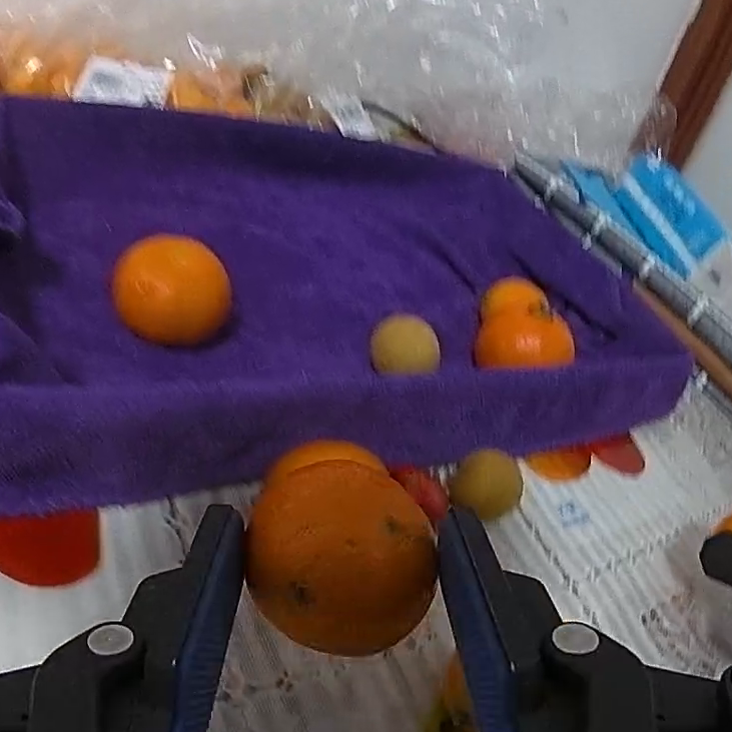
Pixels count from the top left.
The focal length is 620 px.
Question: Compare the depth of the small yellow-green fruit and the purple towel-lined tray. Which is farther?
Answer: the small yellow-green fruit

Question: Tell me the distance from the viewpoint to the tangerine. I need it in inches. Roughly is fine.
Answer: ~8 inches

